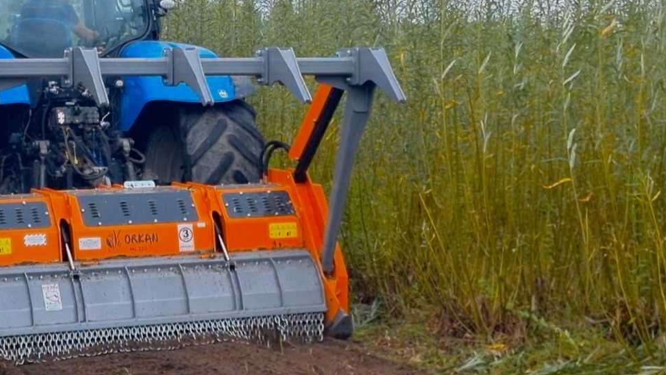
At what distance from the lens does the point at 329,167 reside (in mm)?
7206

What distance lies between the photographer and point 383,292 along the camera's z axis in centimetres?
659

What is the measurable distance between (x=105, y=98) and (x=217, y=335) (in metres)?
1.29

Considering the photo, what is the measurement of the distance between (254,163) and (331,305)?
1.02 meters

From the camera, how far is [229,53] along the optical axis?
910 cm

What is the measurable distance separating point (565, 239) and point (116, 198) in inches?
78.1

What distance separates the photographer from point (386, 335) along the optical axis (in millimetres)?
6102

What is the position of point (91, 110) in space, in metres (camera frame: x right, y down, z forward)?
(-1.19, -0.38, 6.37)

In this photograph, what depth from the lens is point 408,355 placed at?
578cm

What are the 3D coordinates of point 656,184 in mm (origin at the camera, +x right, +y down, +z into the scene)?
(1234, -10, 5163)

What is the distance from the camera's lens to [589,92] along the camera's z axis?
18.7 feet

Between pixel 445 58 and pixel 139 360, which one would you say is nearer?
pixel 139 360

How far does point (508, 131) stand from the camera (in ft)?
19.6

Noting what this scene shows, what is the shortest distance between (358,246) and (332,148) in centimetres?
66

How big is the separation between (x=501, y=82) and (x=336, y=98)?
2.43 feet

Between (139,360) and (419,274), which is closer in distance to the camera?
(139,360)

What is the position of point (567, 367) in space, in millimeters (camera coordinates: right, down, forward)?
(908, 704, 5188)

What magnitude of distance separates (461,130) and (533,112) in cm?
39

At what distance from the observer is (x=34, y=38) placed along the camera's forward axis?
6.73m

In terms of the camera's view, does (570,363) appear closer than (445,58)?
Yes

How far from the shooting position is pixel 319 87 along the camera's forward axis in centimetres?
600
